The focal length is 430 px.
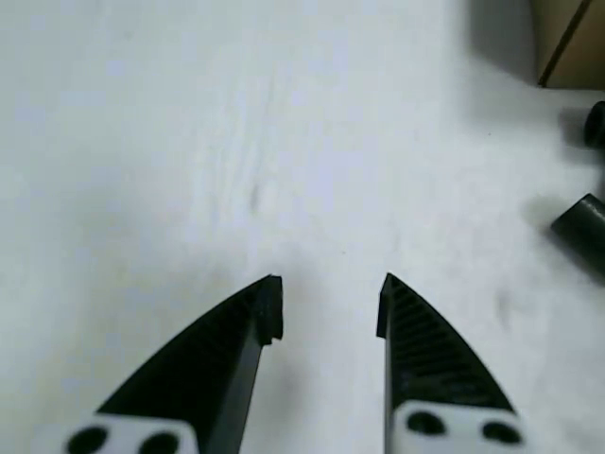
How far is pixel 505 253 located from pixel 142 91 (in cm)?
19.3

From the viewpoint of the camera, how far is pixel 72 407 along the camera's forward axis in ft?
0.549

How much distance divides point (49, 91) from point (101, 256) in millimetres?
111

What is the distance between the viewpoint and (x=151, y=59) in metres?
0.236

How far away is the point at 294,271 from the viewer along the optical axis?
0.580ft

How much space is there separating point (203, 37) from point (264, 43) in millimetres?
36

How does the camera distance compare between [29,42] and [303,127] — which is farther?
[29,42]

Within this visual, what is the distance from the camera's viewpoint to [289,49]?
225mm

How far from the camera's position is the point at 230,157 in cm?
20.3

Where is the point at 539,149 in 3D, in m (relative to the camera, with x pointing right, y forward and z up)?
(0.101, 0.184, 0.033)

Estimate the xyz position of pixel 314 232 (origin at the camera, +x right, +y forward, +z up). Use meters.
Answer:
(0.005, 0.182, -0.002)

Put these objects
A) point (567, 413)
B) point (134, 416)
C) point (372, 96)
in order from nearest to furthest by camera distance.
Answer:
point (134, 416), point (567, 413), point (372, 96)

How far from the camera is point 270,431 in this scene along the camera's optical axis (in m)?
0.154

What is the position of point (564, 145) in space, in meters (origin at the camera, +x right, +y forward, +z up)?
(0.112, 0.183, 0.035)

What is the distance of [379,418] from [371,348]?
0.078 ft

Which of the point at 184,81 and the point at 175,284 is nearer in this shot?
the point at 175,284

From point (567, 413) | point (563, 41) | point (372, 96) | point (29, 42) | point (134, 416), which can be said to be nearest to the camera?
point (134, 416)

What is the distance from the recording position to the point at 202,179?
0.200 meters

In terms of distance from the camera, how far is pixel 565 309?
157mm

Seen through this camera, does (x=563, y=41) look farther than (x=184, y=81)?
No

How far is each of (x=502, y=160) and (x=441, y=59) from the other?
62 millimetres

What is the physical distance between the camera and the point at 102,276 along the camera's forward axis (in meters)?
0.187

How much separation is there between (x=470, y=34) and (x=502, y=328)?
0.474ft
